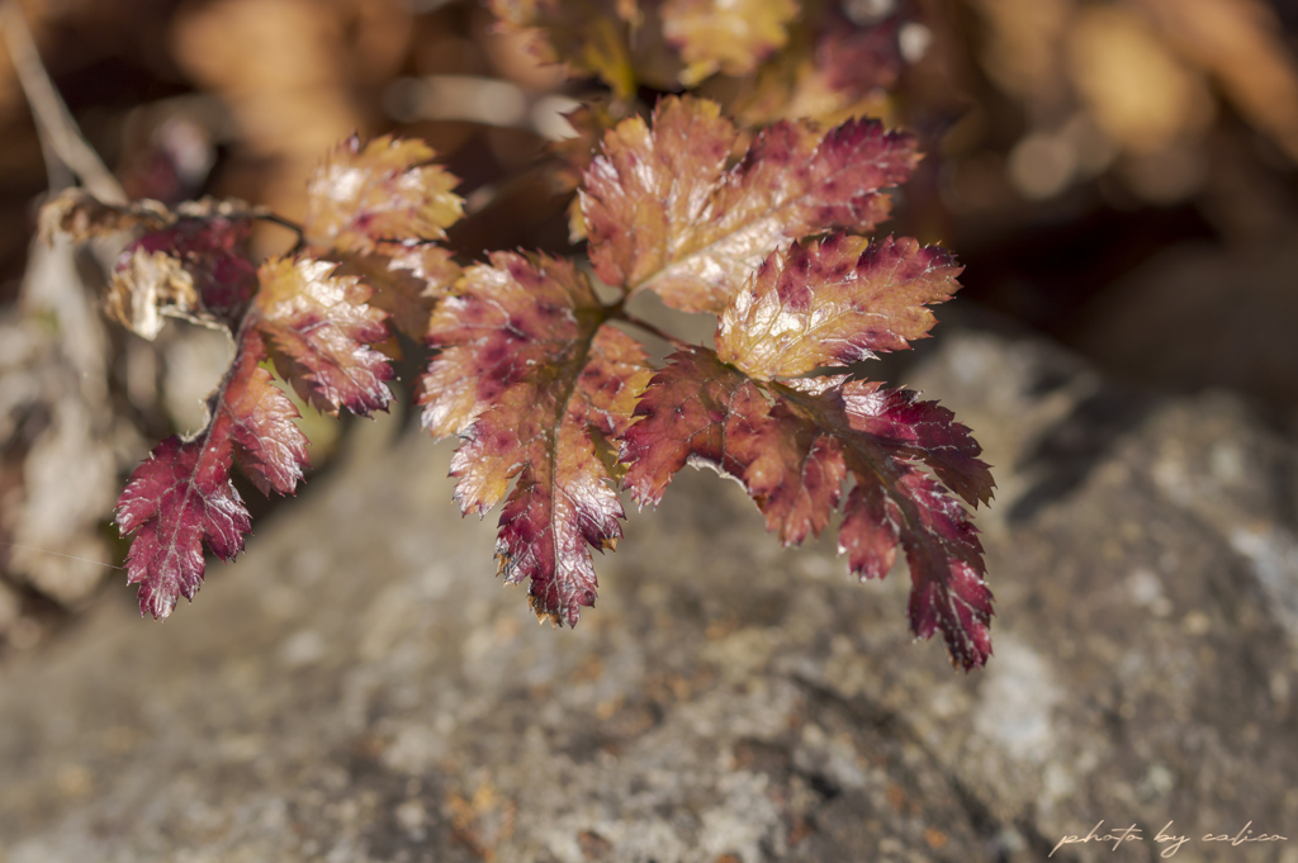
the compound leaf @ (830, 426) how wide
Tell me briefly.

roughly 0.028m

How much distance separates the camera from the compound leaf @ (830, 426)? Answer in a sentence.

The depth is 0.074m.

